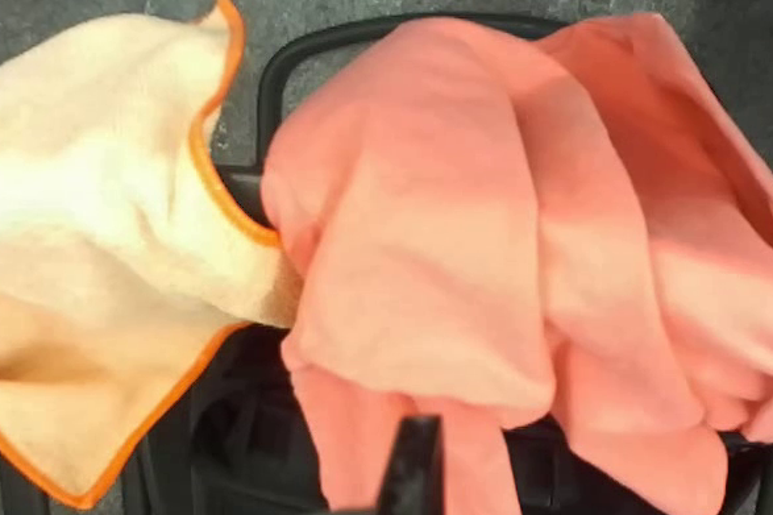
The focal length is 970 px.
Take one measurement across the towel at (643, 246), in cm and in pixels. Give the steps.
Actual size ≈ 26.7 cm
Endpoints: (573, 26), (722, 493)
Apparent size = sqrt((722 - 573)^2 + (493 - 26)^2) = 490 px
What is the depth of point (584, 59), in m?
0.51
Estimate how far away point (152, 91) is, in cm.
32.4
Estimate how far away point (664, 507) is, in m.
0.51
